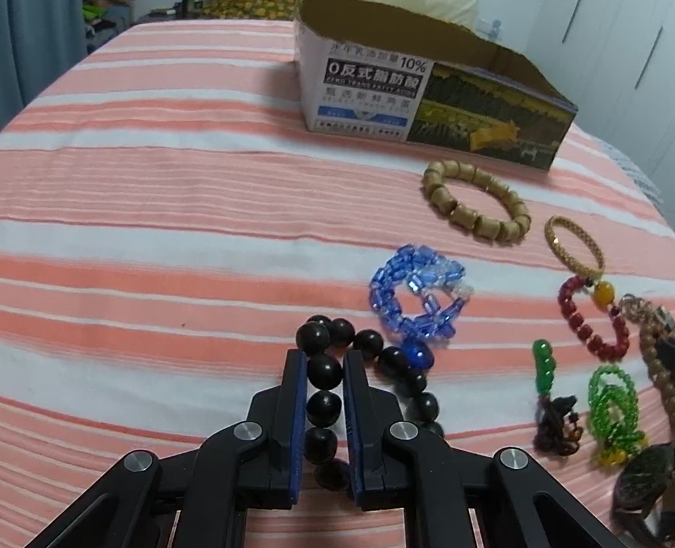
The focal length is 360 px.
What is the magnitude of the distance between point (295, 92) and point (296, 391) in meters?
0.314

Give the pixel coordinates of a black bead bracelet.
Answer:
(324, 405)

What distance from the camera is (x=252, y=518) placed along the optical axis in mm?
101

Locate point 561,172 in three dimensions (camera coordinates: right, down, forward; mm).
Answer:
(271, -120, 356)

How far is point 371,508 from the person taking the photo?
6.4 cm

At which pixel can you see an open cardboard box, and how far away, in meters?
(432, 83), 0.252 meters

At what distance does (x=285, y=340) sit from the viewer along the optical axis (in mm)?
152

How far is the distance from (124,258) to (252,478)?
13.8 centimetres

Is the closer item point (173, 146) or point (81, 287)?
point (81, 287)

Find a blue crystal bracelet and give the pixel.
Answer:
(414, 295)

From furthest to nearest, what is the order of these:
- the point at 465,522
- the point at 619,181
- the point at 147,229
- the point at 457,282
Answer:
the point at 619,181, the point at 457,282, the point at 147,229, the point at 465,522

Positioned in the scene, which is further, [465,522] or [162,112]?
[162,112]

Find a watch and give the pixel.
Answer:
(650, 489)

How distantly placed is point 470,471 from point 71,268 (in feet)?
0.614

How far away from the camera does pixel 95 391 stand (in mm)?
113

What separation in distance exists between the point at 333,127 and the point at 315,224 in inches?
4.67

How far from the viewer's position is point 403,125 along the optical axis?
0.924 feet

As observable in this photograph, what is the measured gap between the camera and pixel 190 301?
152mm

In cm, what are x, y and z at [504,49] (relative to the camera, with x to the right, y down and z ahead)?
(23.7, -31.1, 38.7)

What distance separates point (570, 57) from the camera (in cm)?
180.3

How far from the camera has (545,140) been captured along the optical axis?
30.7 centimetres
